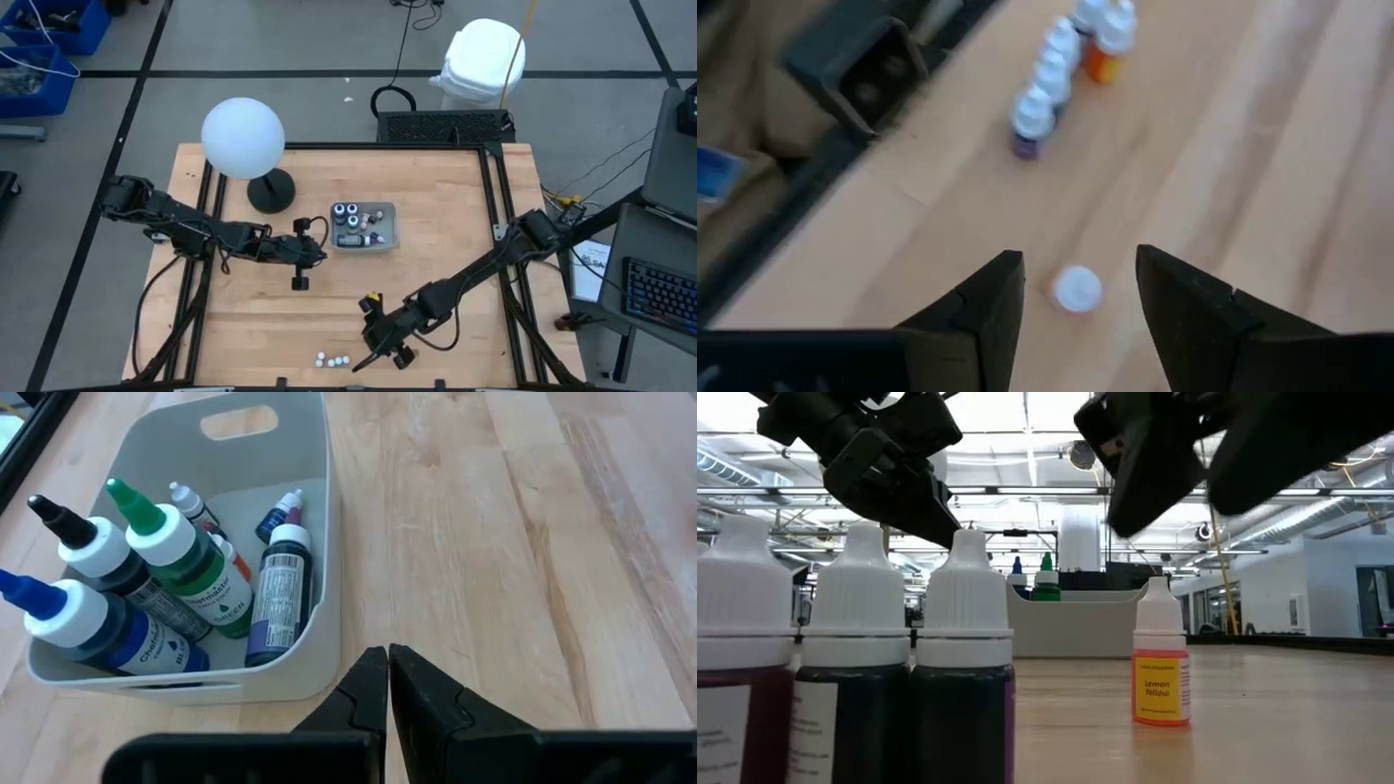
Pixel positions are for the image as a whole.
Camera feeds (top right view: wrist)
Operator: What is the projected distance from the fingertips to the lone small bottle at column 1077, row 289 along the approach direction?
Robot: Approx. 0.8 in.
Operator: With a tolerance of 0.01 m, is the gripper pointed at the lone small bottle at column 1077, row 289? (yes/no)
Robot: No.
